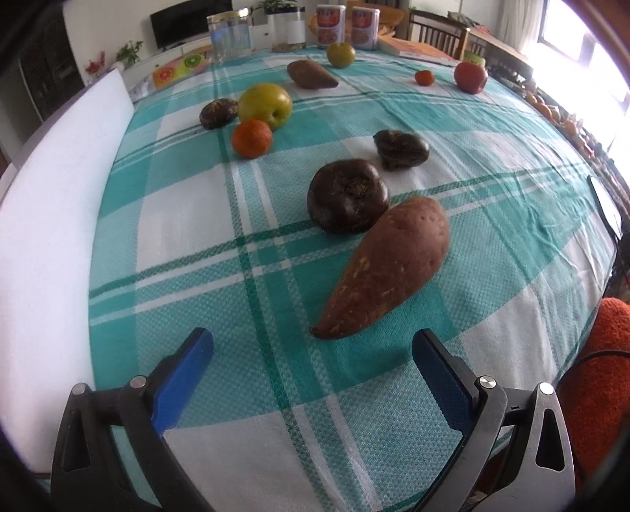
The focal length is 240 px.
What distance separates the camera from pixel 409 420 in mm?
92

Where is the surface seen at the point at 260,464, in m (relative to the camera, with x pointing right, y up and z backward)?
(-0.024, -0.096, -0.083)

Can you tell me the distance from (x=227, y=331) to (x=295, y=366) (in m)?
0.039

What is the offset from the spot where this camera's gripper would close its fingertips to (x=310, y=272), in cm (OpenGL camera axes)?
(0.0, 2.8, -0.1)

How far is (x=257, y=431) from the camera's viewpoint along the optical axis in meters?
0.092

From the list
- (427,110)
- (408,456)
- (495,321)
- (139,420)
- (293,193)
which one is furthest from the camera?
(427,110)

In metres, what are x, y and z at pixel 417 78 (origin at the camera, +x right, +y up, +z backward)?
(0.168, 0.287, -0.277)

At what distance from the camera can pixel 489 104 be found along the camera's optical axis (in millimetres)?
286

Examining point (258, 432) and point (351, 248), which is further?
point (351, 248)

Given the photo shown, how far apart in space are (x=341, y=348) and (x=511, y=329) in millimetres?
109

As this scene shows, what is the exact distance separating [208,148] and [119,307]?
6.06 inches

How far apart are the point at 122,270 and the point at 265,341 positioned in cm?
11.6

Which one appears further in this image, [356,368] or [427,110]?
[427,110]

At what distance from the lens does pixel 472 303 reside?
0.388 feet

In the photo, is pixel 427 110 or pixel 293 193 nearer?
pixel 293 193

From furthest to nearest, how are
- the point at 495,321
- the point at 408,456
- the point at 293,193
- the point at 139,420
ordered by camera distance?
the point at 293,193, the point at 495,321, the point at 408,456, the point at 139,420

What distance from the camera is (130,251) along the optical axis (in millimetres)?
140

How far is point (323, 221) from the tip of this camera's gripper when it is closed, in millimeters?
56

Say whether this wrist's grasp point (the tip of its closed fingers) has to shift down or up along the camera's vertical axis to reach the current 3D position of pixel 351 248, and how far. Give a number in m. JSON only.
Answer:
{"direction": "up", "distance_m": 0.042}

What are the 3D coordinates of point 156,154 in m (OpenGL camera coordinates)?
(-0.159, 0.108, -0.195)

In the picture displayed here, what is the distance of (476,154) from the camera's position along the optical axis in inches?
7.50

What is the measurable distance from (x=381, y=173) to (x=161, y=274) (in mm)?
167

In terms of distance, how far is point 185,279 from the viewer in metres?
0.130

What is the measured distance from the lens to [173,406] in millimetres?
65

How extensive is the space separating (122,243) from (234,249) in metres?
0.098

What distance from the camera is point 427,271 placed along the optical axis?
0.102 meters

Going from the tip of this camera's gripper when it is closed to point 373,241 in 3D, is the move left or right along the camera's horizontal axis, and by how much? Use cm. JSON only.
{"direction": "right", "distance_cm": 2.7}
